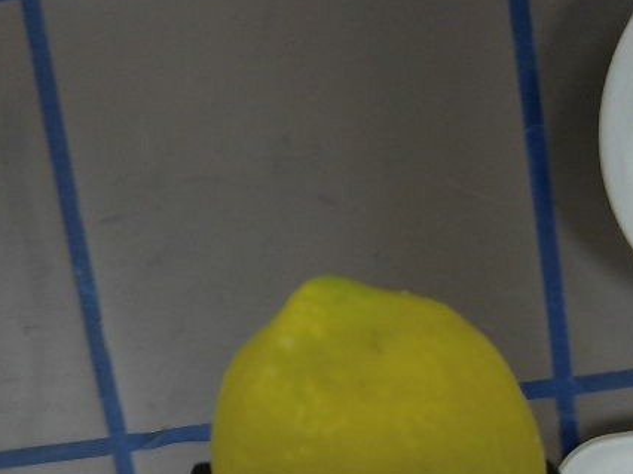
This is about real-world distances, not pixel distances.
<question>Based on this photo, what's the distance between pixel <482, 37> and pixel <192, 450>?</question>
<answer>261 millimeters</answer>
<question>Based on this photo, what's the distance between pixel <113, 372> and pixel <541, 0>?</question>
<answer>288 millimeters</answer>
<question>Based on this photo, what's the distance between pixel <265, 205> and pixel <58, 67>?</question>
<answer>123 millimeters</answer>
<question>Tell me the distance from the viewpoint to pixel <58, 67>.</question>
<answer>346 millimeters</answer>
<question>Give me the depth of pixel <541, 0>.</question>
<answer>337 millimeters</answer>
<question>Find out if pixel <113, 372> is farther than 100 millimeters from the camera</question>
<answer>Yes</answer>
